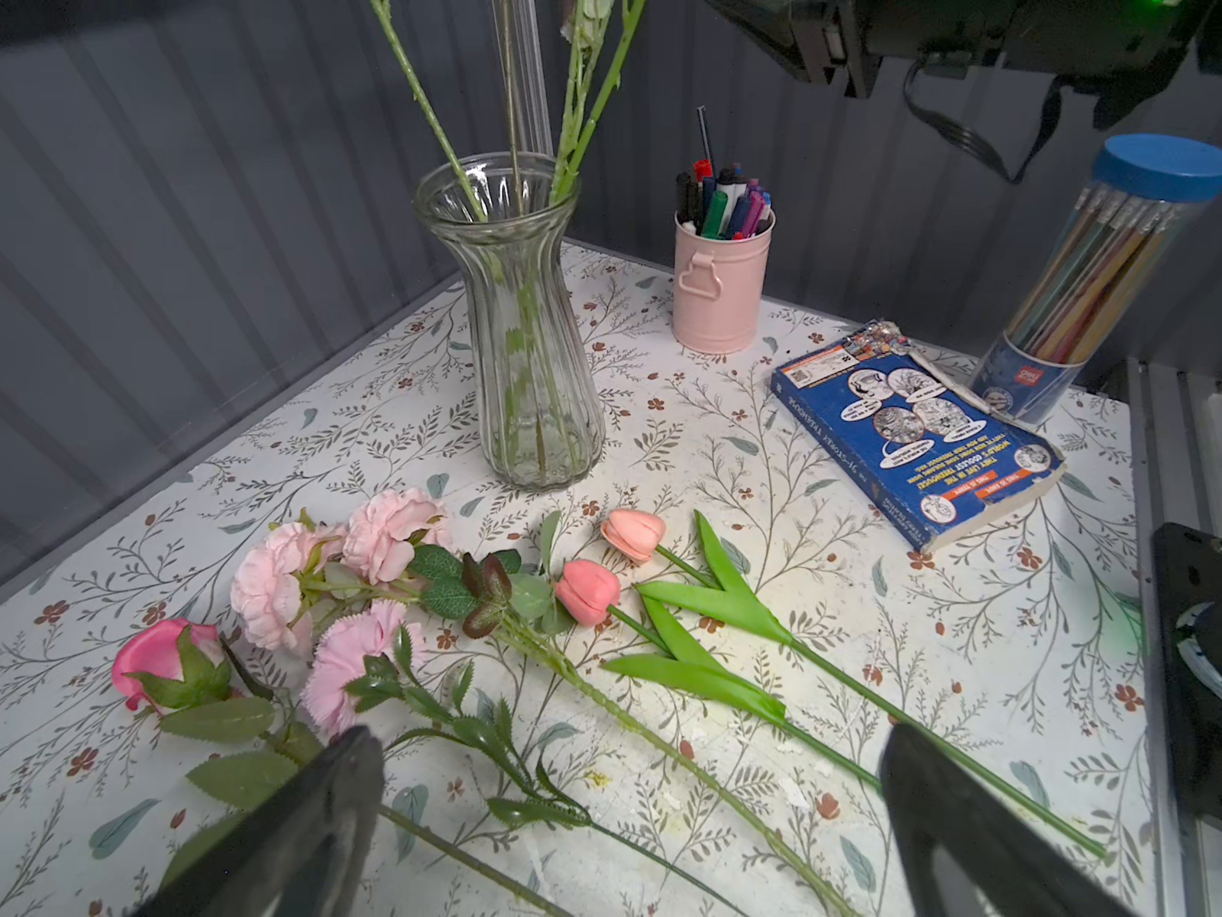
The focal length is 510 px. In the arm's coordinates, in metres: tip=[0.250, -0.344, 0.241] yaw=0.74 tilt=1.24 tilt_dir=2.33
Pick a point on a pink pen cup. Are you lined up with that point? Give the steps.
Pink pen cup: at (720, 269)
Where the gripper would land if it went straight down: (647, 900)
Offset right in the image ≈ 0.080 m
Offset up in the image ≈ 0.410 m
Image right, in the arm's axes = (cos(yaw), sin(yaw)) = (cos(0.74), sin(0.74)) = (0.738, 0.674)
Image up, in the arm's axes = (-sin(yaw), cos(yaw)) = (-0.674, 0.738)
Move = offset right * image right + offset up * image up = 0.080 * (0.738, 0.674) + 0.410 * (-0.674, 0.738) = (-0.217, 0.356) m
Target = tip + move = (0.250, -0.344) + (-0.217, 0.356) = (0.033, 0.012) m
Distance to move = sqrt((-0.217)^2 + 0.356^2) = 0.417 m
Lined up (within 0.02 m)? 0.417 >= 0.02, so no
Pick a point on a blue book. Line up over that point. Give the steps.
Blue book: at (944, 460)
Where the gripper would land if it went straight down: (647, 900)
Offset right in the image ≈ 0.238 m
Offset up in the image ≈ 0.246 m
Image right, in the arm's axes = (cos(yaw), sin(yaw)) = (cos(0.74), sin(0.74)) = (0.738, 0.674)
Image up, in the arm's axes = (-sin(yaw), cos(yaw)) = (-0.674, 0.738)
Move = offset right * image right + offset up * image up = 0.238 * (0.738, 0.674) + 0.246 * (-0.674, 0.738) = (0.010, 0.342) m
Target = tip + move = (0.250, -0.344) + (0.010, 0.342) = (0.260, -0.002) m
Distance to move = sqrt(0.010^2 + 0.342^2) = 0.342 m
Already lined up (within 0.02 m)? 0.342 >= 0.02, so no
